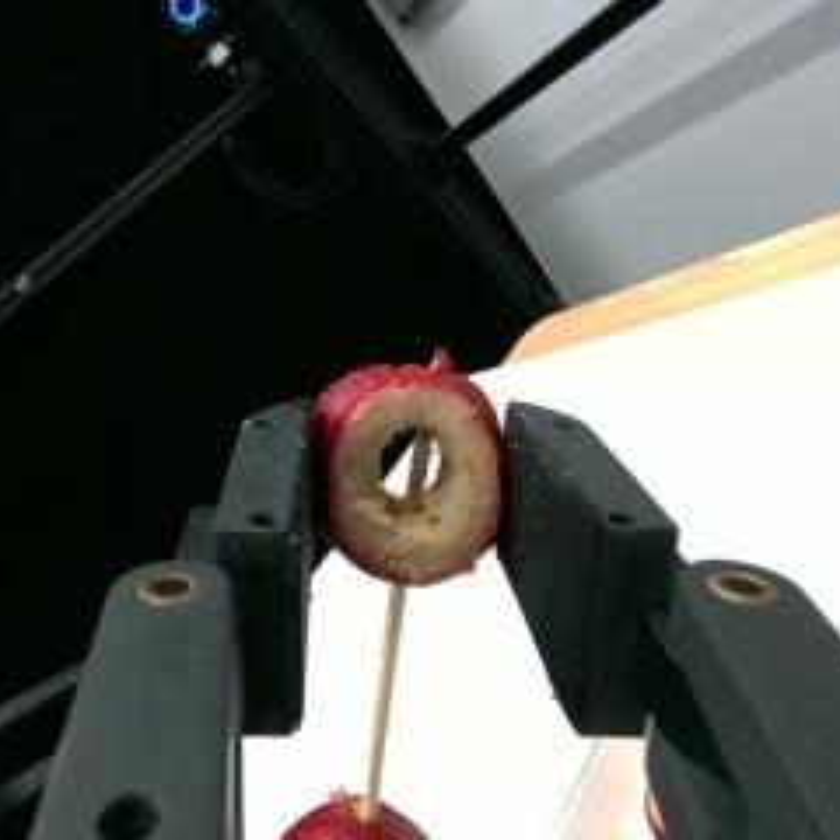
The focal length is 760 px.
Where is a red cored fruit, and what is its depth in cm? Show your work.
Location: (411, 544)
Edge pixels: (398, 364), (427, 582)
Size in the image = √((427 - 398)² + (582 - 364)²) = 220 px
Physical size ≈ 2.8 cm
Distance from the camera = focal length · physical size / size in the image = 760 · 2.8 / 220 = 9.7 cm
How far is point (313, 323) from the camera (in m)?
1.503
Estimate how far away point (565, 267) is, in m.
1.832
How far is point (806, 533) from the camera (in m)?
0.266
